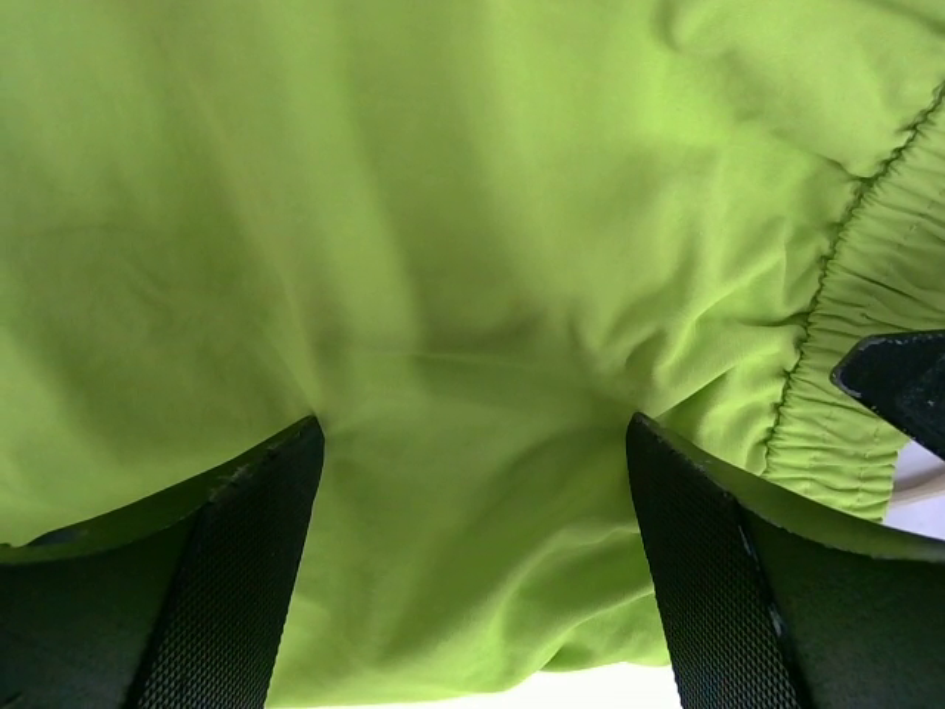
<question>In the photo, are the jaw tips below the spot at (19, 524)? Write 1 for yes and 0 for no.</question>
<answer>0.</answer>
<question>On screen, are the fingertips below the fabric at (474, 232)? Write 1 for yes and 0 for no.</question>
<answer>1.</answer>
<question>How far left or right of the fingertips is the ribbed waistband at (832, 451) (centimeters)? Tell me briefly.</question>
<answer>Around 10.2 centimetres right.</answer>
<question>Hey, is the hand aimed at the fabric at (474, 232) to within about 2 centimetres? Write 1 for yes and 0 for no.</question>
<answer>0</answer>
